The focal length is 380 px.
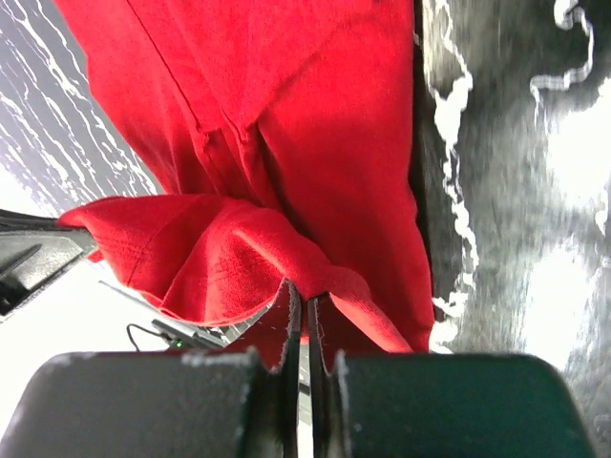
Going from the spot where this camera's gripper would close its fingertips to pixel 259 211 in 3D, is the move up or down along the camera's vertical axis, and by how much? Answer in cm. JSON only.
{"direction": "up", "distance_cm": 3.1}

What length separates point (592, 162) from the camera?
0.460 feet

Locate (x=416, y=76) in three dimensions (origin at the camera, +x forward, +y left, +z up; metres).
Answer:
(0.156, -0.045, 0.065)

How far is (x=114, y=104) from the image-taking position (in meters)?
0.264

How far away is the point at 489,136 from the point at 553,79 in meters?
0.031

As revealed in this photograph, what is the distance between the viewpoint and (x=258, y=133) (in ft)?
0.681

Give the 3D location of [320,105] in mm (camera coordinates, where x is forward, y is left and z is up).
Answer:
(178, -5, 61)

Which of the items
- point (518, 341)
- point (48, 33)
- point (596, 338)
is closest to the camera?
point (596, 338)

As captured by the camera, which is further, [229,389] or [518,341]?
[518,341]

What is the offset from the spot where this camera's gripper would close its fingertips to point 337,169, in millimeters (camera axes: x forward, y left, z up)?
(47, -16, 53)

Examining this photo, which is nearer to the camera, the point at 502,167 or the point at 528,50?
the point at 528,50

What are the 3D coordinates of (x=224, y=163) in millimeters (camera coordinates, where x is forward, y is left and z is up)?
(239, 54, 44)

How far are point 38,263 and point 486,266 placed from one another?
28.0cm

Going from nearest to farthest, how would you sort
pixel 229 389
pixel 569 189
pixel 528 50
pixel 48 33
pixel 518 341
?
pixel 229 389, pixel 528 50, pixel 569 189, pixel 518 341, pixel 48 33

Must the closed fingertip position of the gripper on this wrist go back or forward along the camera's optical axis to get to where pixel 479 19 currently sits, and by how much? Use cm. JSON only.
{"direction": "back", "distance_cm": 1.9}

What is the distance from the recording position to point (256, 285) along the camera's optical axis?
19.6 centimetres

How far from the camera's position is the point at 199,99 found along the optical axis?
21.9cm

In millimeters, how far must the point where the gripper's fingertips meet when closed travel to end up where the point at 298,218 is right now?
86

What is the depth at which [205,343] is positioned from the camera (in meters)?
0.636

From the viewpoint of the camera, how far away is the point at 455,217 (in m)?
0.190

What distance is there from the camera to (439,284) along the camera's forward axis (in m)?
0.229

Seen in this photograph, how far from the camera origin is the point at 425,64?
0.150 metres

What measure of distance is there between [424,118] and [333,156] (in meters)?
0.049

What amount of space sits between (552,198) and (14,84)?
1.560 feet

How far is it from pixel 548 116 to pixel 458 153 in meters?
0.037

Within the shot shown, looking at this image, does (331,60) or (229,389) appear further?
(331,60)

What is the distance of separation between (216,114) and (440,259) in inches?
6.12
